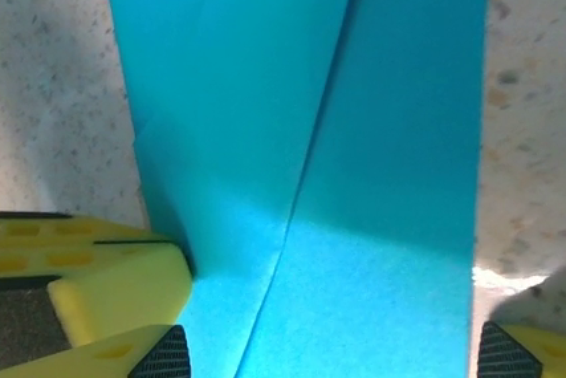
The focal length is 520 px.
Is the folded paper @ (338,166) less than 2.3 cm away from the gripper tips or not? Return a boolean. False
